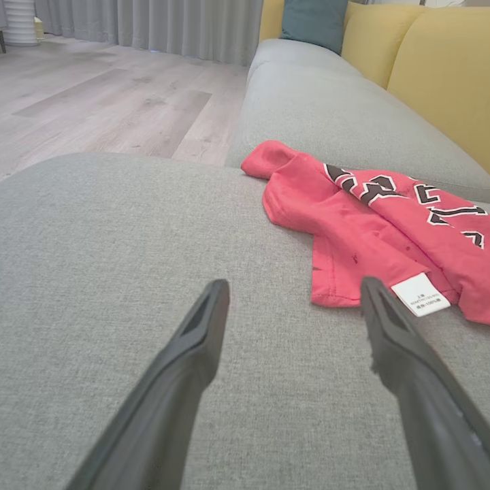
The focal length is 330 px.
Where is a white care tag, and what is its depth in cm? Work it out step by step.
Position in the image: (415, 290)
Opposite edges: (406, 280), (433, 311)
Size in pixels = sqrt((433 - 406)^2 + (311 - 280)^2) = 41 px
True size: about 2.8 cm
Depth = focal length * true size / size in pixels = 330 * 2.8 / 41 = 22.5 cm
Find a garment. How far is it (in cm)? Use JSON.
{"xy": [397, 230], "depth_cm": 27.8}
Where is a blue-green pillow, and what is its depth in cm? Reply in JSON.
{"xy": [312, 24], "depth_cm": 228.9}
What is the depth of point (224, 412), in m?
0.172
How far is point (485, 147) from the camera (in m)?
0.786
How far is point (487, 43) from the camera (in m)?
0.833
